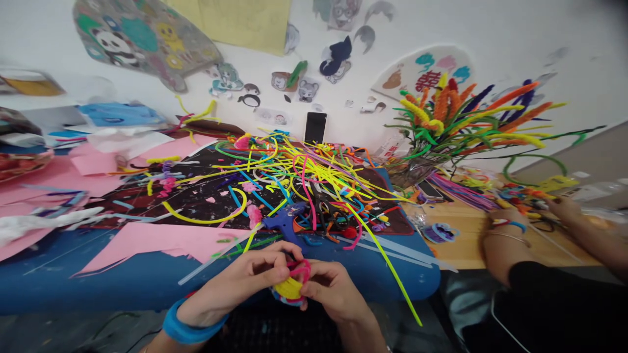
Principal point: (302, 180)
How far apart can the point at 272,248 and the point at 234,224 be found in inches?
4.41

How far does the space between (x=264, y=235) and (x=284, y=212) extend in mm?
65

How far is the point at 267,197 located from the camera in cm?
36.4

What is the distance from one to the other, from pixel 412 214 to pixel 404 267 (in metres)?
0.24

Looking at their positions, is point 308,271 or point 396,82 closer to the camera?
point 308,271

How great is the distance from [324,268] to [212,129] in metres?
0.65

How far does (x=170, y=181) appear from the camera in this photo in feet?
1.07

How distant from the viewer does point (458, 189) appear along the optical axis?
61.7 centimetres

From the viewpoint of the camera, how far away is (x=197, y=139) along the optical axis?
18.83 inches

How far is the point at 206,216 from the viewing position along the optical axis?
298 mm

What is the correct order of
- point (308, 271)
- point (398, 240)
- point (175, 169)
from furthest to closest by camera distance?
point (175, 169) > point (398, 240) > point (308, 271)

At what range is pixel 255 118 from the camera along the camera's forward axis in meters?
0.57

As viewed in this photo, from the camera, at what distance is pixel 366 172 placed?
1.684ft

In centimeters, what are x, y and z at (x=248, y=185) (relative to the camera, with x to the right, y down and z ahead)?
(-12.9, 1.7, 36.9)

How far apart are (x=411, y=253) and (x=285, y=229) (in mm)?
271

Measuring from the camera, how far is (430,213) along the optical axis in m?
0.50

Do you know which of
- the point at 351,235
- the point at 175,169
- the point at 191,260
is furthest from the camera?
the point at 175,169

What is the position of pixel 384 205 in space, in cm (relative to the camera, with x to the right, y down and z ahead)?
(22.4, 9.0, 42.2)

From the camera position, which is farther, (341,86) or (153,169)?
(341,86)

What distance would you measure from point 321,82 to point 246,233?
23.15 inches

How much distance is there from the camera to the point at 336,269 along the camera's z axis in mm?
208

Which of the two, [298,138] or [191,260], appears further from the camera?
[298,138]

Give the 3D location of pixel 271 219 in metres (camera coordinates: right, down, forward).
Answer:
(-0.058, 0.098, 0.290)
